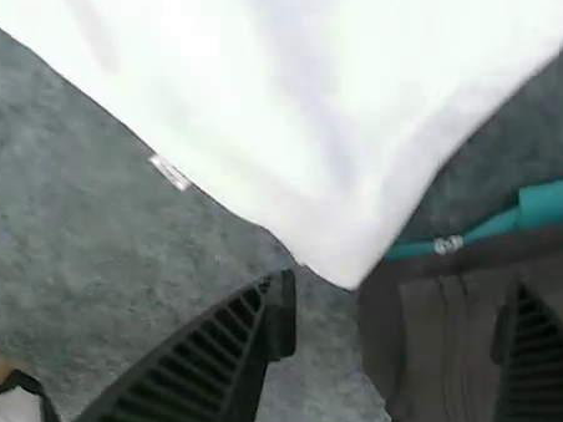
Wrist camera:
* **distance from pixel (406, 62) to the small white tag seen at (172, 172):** 90 millimetres
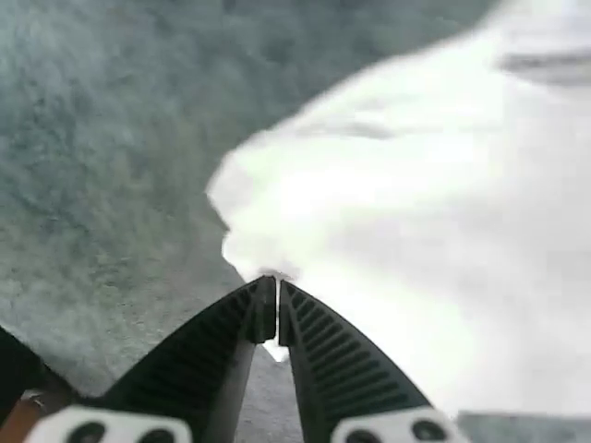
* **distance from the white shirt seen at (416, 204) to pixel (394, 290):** 38 millimetres
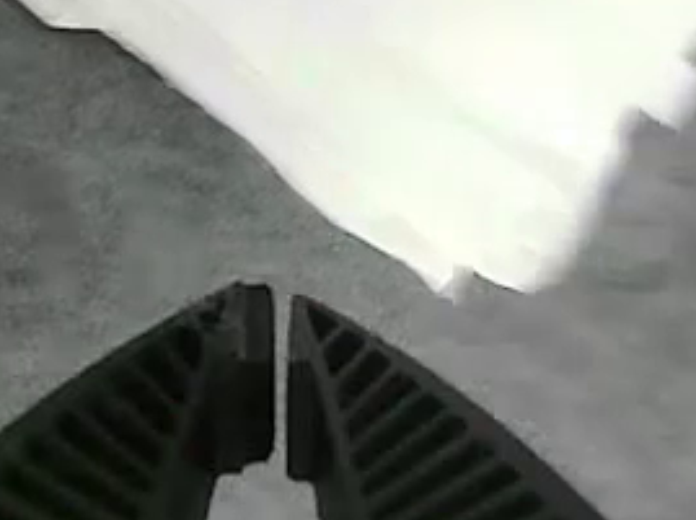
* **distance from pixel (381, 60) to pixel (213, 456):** 103 millimetres
